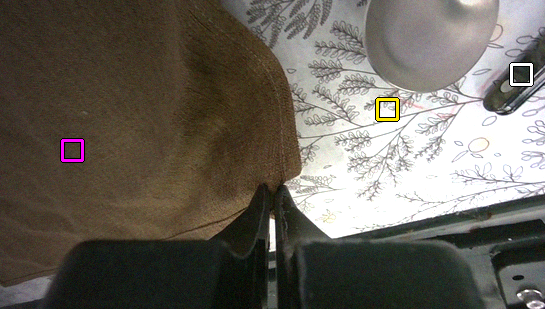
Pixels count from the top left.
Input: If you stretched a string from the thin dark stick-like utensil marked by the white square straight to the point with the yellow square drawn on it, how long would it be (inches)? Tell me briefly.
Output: 2.1 inches
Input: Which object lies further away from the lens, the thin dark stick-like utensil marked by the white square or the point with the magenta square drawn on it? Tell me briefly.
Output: That would be the point with the magenta square drawn on it.
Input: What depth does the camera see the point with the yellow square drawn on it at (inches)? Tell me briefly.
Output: 5.4 inches from the camera.
